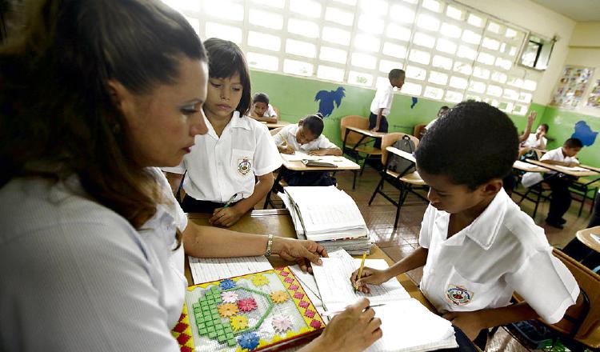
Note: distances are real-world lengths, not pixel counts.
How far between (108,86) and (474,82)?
285 inches

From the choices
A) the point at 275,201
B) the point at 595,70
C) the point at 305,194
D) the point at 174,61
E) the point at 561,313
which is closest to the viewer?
the point at 174,61

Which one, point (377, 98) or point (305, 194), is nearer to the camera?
point (305, 194)

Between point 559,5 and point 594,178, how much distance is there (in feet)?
12.2

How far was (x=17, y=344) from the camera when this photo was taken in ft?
1.07

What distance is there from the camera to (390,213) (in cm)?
365

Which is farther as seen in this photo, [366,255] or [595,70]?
[595,70]

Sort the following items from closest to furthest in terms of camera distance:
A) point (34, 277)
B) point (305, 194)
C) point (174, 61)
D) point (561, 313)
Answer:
1. point (34, 277)
2. point (174, 61)
3. point (561, 313)
4. point (305, 194)

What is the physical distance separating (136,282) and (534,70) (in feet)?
29.5

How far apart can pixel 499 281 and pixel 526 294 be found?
0.09m

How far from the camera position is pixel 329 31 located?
4629 mm

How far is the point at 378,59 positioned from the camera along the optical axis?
5.11 m

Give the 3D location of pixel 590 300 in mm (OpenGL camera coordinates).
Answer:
(1135, -487, -1101)

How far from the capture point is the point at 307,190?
131 centimetres

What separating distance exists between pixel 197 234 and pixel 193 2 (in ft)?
12.8

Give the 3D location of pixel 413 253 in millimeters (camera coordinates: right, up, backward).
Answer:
(464, -317, -1153)

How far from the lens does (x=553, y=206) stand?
4199 millimetres

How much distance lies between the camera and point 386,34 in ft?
16.3

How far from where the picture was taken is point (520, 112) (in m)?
7.13

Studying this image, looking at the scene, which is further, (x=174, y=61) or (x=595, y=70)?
(x=595, y=70)

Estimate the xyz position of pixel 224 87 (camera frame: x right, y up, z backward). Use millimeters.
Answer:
(-336, 393, -1249)

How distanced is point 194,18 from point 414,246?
398cm

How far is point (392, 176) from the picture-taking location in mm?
3525
